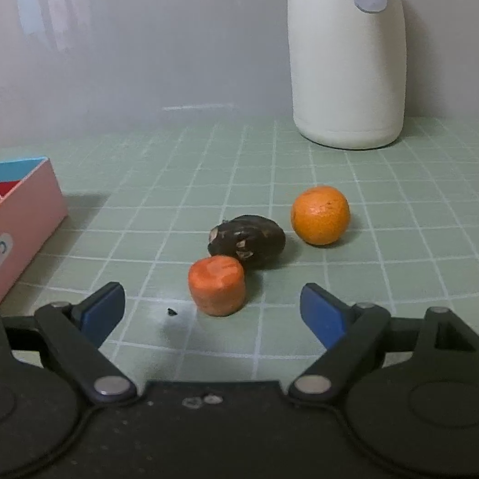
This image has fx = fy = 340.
Judging by the image, how wide do you think the round orange is? Report lengths in centimeters.
Answer: 3.7 cm
The round orange at (319, 212) to the white jug at (345, 4), how far? Report lengths in centimeters.
Answer: 19.3 cm
which is deeper the dark fruit at (253, 239) or the white jug
Answer: The white jug
